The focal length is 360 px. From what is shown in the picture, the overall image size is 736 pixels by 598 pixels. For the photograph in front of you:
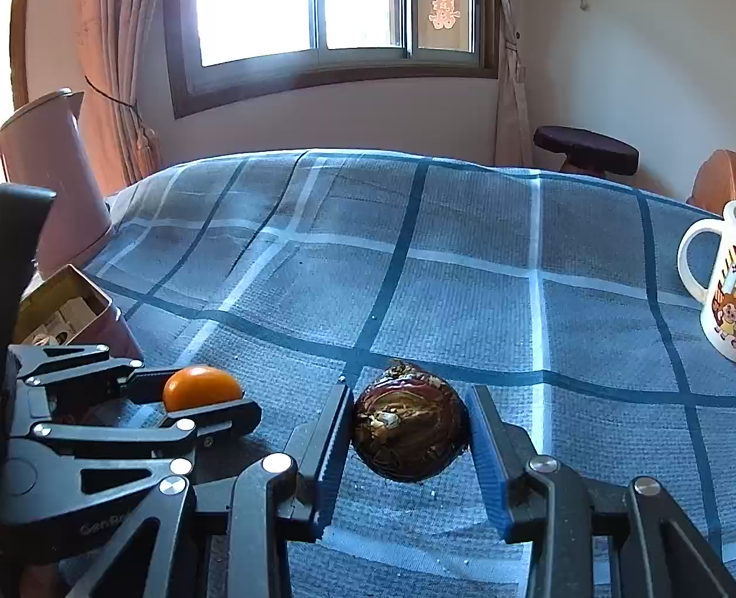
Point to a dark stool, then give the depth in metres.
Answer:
(587, 151), 1.433 metres

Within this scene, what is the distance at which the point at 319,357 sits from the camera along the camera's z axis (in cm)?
20.8

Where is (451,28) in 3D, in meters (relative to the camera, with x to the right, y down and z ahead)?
(0.429, -1.551, 1.578)

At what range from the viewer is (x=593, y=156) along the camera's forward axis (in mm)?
1430

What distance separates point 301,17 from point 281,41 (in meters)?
0.139

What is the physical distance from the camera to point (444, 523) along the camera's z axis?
123 mm

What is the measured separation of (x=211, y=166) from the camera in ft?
1.268

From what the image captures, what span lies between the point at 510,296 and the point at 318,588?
0.684ft

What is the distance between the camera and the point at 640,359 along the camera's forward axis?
0.175m

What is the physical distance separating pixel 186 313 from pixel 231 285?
1.66 inches

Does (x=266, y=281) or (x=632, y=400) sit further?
(x=266, y=281)

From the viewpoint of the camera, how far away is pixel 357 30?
1268 millimetres

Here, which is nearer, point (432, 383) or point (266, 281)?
point (432, 383)

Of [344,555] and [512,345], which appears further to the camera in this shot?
[512,345]

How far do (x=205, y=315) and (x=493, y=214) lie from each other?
9.28 inches

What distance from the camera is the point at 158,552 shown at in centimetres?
4.7

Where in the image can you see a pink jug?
(52,174)

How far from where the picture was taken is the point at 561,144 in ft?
4.969

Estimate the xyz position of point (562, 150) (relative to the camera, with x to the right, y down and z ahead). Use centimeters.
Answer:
(97.9, -77.3, 152.8)
